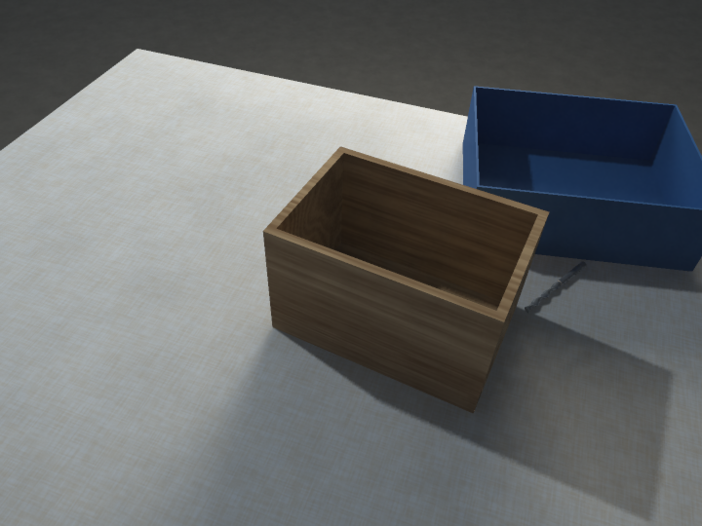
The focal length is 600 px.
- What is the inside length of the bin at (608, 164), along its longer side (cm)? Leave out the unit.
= 18.4
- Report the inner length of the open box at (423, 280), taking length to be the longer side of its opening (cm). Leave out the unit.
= 14.2
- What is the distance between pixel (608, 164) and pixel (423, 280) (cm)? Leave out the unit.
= 26.0
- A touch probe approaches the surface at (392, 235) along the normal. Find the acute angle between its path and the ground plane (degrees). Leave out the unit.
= 0
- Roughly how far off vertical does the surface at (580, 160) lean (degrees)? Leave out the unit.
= 90
